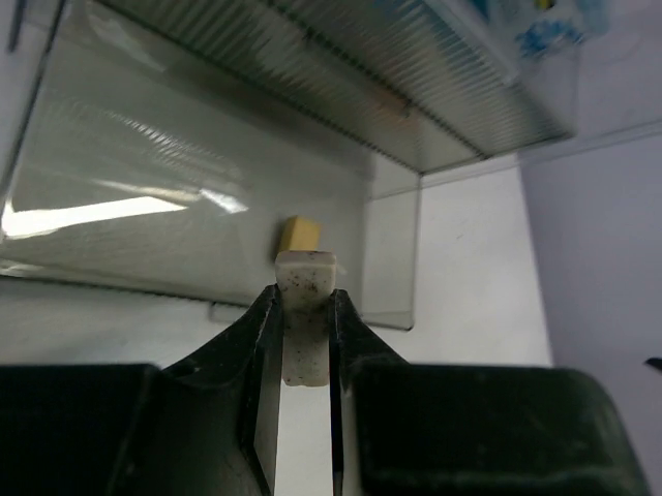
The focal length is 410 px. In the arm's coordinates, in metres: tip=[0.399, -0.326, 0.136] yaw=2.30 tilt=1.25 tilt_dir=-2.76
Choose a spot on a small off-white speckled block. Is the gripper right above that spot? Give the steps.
Small off-white speckled block: pixel (307, 274)
Going straight down, the gripper lands at: (169, 311)
Error right in the image ≈ -0.019 m, after correcting for the viewing angle (in raw pixels, the point is right of the landing spot)
Error up in the image ≈ 0.005 m
Image right, in the arm's axes = (cos(yaw), sin(yaw)) = (cos(2.30), sin(2.30)) = (-0.666, 0.746)
Image up, in the arm's axes = (-sin(yaw), cos(yaw)) = (-0.746, -0.666)
Move = error right · image right + error up · image up = -0.019 · (-0.666, 0.746) + 0.005 · (-0.746, -0.666) = (0.009, -0.018) m
Goal = tip + move = (0.399, -0.326) + (0.009, -0.018) = (0.408, -0.344) m
Length of the move = √(0.009² + (-0.018)²) = 0.02012 m
Lined up (within 0.02 m)? 0.02012 ≥ 0.02, so no
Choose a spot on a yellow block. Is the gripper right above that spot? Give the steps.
Yellow block: pixel (300, 230)
Going straight down, the gripper lands at: (169, 311)
Error right in the image ≈ 0.075 m
Error up in the image ≈ 0.058 m
Image right, in the arm's axes = (cos(yaw), sin(yaw)) = (cos(2.30), sin(2.30)) = (-0.666, 0.746)
Image up, in the arm's axes = (-sin(yaw), cos(yaw)) = (-0.746, -0.666)
Move = error right · image right + error up · image up = 0.075 · (-0.666, 0.746) + 0.058 · (-0.746, -0.666) = (-0.093, 0.017) m
Goal = tip + move = (0.399, -0.326) + (-0.093, 0.017) = (0.306, -0.309) m
Length of the move = √((-0.093)² + 0.017²) = 0.095 m
Lined up (within 0.02 m)? 0.095 ≥ 0.02, so no
